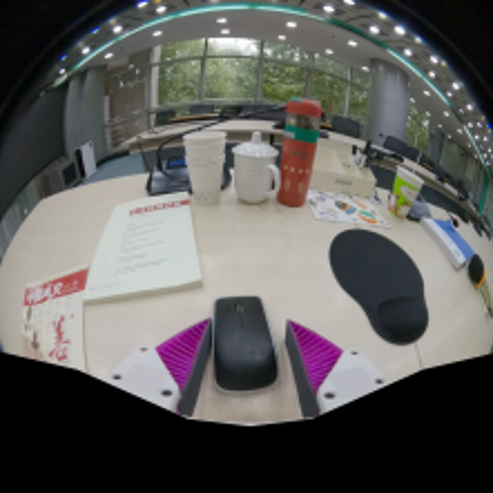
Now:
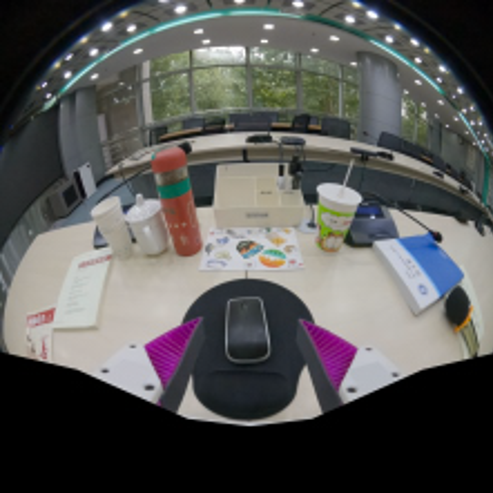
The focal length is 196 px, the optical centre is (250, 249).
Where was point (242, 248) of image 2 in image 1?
[340, 206]
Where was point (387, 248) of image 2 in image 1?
[430, 223]
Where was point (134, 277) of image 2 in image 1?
[239, 222]
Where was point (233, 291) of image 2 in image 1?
[357, 237]
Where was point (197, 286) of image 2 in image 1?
[323, 232]
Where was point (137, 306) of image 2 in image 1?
[262, 251]
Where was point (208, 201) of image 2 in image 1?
hidden
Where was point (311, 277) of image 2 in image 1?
[397, 234]
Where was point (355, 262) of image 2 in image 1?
[415, 229]
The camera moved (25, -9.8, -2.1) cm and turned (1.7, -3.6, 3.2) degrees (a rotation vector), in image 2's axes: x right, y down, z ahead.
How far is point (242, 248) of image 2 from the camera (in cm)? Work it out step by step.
Match in image 1: (340, 206)
Lens distortion: too large to triangulate
Depth by eye ≈ 42.8 cm
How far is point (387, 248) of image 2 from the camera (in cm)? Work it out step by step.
Match in image 1: (430, 223)
Lens distortion: too large to triangulate
Depth by eye ≈ 37.8 cm
